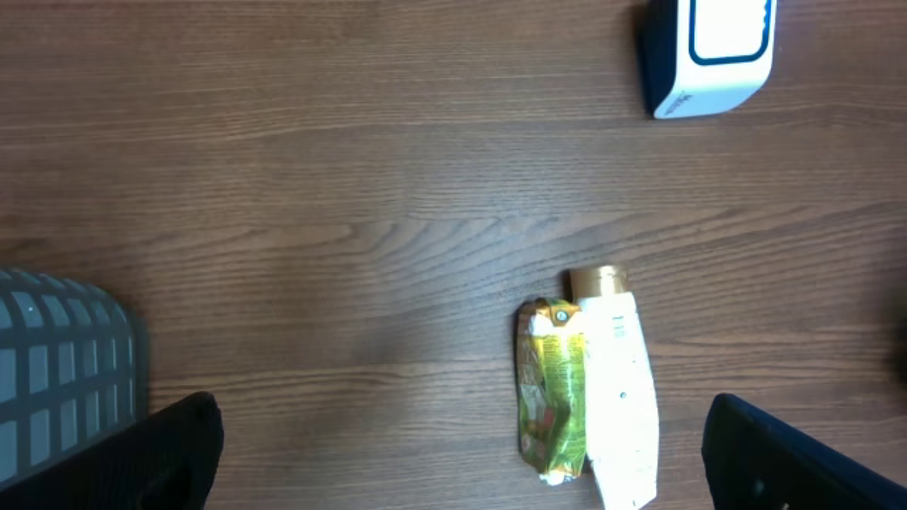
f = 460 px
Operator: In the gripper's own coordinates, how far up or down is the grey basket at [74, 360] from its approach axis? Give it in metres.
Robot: 0.109m down
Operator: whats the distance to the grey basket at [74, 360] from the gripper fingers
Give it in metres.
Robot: 0.300m
